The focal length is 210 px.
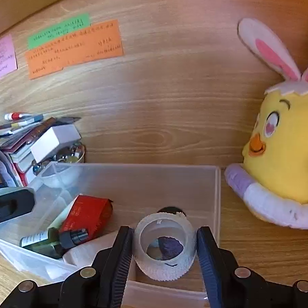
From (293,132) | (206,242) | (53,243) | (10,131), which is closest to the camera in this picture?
(206,242)

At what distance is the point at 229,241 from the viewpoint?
23.1 cm

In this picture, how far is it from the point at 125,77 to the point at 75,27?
132mm

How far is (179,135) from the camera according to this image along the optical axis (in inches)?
14.05

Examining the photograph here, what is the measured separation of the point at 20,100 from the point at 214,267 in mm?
484

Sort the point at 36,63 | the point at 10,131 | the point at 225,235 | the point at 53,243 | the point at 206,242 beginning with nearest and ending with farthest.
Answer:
the point at 206,242 < the point at 53,243 < the point at 225,235 < the point at 10,131 < the point at 36,63

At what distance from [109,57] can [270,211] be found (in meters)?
0.316

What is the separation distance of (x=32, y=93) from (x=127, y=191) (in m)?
0.298

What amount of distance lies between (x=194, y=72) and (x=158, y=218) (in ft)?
0.822

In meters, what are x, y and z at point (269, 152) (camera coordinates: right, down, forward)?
(0.121, -0.004, 0.198)

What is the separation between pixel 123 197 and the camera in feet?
1.005

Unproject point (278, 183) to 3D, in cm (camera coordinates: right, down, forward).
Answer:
(12.6, 2.6, 18.4)

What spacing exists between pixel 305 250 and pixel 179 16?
1.182 ft

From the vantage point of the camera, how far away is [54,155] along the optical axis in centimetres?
36.5

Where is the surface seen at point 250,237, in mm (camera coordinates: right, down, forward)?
(122, 103, 229)

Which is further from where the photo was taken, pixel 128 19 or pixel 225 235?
pixel 128 19

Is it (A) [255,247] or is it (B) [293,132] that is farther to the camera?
(A) [255,247]

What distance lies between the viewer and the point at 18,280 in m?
0.205

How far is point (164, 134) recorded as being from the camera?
1.190 ft

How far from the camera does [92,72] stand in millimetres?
334

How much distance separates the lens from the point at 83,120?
1.262 ft

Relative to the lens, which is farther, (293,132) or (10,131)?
(10,131)

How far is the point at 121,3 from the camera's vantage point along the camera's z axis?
262mm
